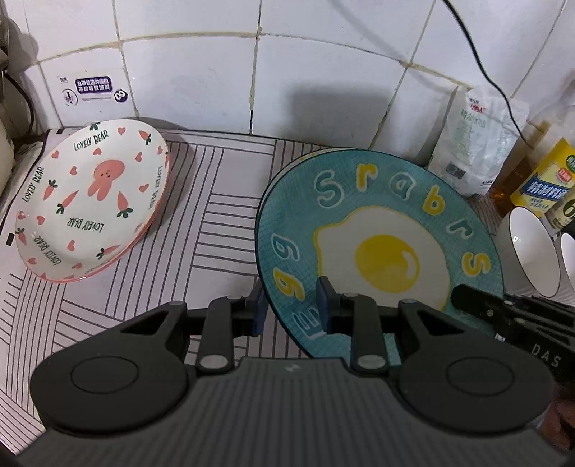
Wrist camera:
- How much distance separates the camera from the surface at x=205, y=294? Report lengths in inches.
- 8.2 in.
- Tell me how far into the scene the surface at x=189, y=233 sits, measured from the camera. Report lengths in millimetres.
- 232 mm.
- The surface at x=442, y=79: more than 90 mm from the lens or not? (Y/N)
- Y.
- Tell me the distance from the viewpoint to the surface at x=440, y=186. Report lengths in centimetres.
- 20.2 cm.
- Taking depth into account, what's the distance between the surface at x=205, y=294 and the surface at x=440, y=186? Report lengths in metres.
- 0.218 m.
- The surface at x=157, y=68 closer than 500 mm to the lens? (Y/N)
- Y.
